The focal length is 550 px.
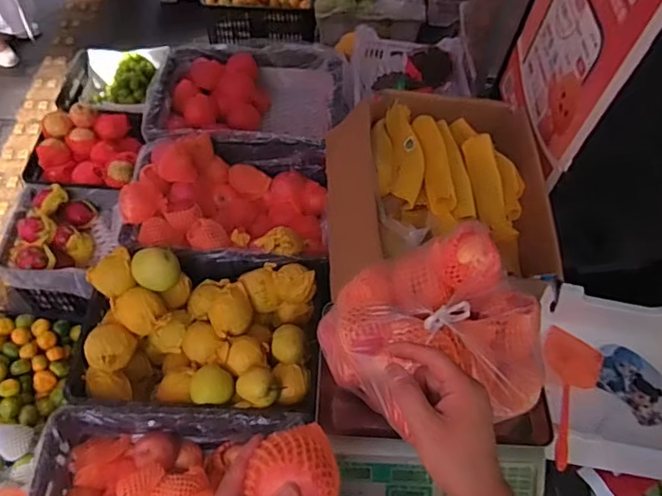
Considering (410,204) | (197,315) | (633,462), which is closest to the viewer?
(410,204)

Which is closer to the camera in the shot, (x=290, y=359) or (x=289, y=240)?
(x=290, y=359)

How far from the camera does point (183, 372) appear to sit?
105.9 cm

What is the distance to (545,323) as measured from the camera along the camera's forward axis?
4.900ft

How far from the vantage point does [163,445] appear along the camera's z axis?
97.9 cm

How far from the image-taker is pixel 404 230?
986mm

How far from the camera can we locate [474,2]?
1.515 m

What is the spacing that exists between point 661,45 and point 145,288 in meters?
1.279

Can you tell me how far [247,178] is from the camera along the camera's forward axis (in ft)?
4.489

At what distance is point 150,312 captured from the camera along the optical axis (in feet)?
3.439

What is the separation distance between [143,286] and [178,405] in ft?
0.819

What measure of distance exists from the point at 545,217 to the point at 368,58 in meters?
0.819

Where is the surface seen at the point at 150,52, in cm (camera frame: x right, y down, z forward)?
(-68.0, -72.7, 207.8)

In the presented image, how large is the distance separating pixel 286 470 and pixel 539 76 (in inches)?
42.78

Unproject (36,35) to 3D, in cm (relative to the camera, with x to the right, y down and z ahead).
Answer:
(-128.6, -92.0, 240.8)

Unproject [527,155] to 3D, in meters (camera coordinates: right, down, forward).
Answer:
(0.380, -0.176, 1.082)

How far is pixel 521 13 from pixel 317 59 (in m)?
0.519

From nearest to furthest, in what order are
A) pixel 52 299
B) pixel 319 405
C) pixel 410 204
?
pixel 319 405 < pixel 410 204 < pixel 52 299

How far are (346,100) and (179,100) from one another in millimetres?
440

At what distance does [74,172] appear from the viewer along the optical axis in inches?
70.72

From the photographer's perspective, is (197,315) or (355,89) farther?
(355,89)

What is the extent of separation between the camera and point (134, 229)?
1.198m

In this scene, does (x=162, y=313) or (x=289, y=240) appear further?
(x=289, y=240)
